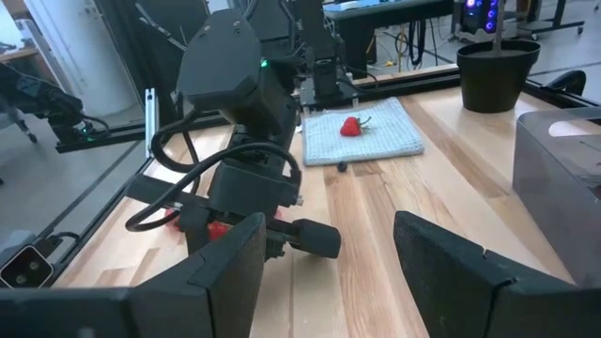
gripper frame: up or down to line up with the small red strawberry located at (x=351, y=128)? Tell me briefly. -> Move the gripper down.
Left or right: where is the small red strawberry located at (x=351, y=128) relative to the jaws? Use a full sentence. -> The small red strawberry located at (x=351, y=128) is positioned to the gripper's right.
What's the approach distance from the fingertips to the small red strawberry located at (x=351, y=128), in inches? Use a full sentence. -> In the gripper's forward direction, the gap from the tips to the small red strawberry located at (x=351, y=128) measures 15.9 inches.
